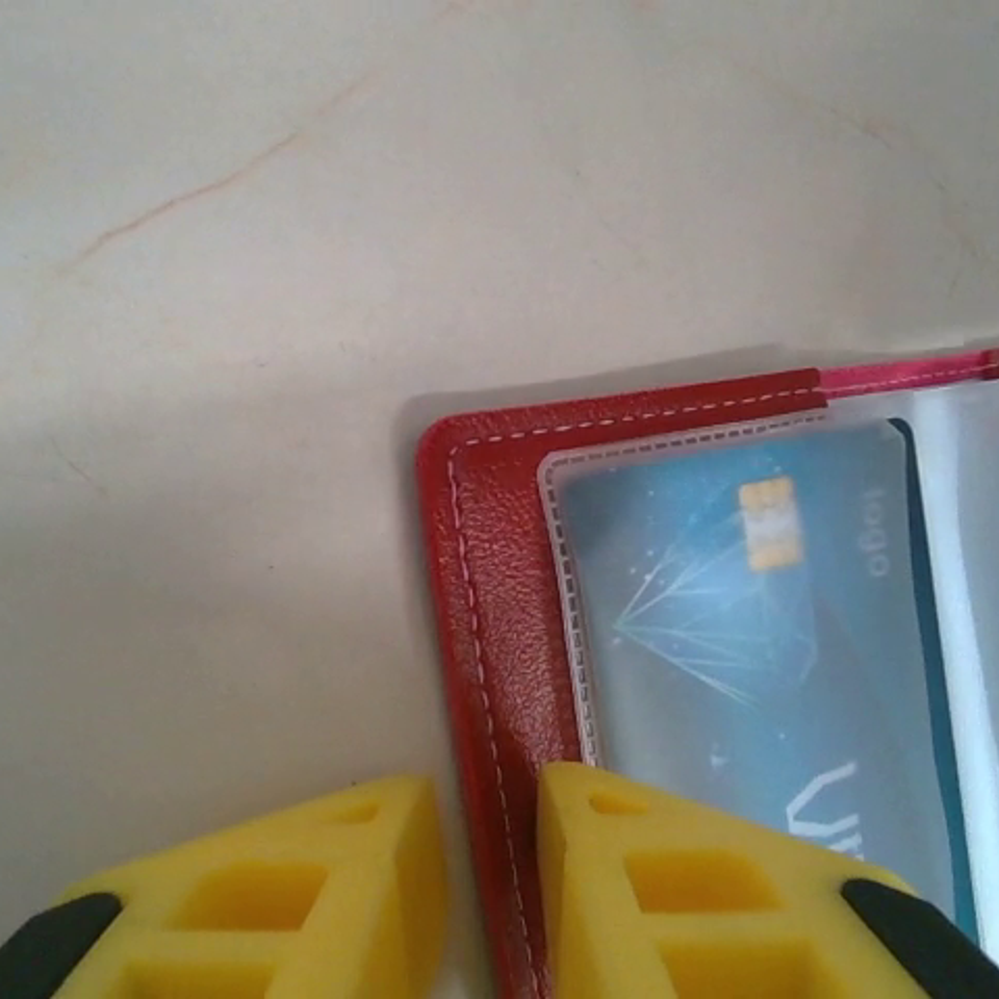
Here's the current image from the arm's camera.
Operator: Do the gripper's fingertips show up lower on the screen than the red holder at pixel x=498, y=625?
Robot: Yes.
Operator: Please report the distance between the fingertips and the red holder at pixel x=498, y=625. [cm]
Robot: From the fingertips, the distance to the red holder at pixel x=498, y=625 comes to 2.1 cm.
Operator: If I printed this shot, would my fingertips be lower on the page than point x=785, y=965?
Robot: No.
